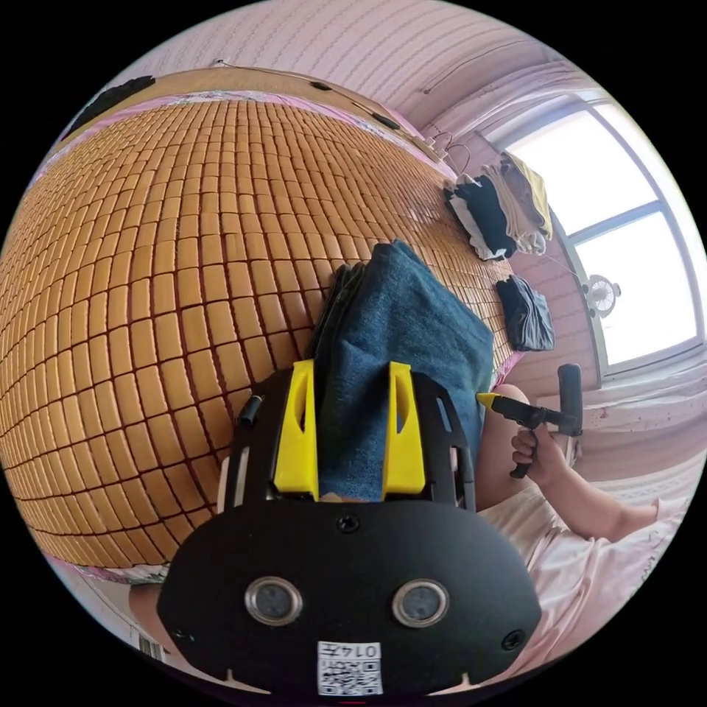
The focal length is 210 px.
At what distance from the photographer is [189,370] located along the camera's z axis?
141 millimetres

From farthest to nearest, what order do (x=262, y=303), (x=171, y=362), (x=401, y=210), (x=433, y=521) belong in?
(x=401, y=210) > (x=262, y=303) > (x=171, y=362) > (x=433, y=521)

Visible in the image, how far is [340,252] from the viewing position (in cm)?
25.8

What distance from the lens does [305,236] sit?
0.770ft

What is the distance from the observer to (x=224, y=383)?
0.156 meters

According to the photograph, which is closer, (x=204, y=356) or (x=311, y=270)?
(x=204, y=356)

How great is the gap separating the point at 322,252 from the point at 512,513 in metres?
0.520

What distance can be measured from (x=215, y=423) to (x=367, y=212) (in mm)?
388

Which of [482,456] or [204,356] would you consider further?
[482,456]

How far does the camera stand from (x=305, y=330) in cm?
20.9

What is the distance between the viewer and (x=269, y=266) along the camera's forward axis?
199 mm

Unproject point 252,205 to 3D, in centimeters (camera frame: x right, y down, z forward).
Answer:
(-13.6, -20.0, 20.1)

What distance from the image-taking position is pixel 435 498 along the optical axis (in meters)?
0.057

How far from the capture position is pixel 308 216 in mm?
245

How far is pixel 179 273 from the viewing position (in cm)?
14.4

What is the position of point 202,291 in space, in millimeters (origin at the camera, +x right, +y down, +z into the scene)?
(-146, -65, 156)

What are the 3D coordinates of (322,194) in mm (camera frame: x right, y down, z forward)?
(-58, -270, 272)

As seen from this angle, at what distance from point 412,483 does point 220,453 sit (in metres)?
0.159

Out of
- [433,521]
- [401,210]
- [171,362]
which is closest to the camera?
[433,521]

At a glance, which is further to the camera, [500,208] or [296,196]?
[500,208]

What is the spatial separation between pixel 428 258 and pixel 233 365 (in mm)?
397

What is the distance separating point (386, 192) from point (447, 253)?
0.205 m
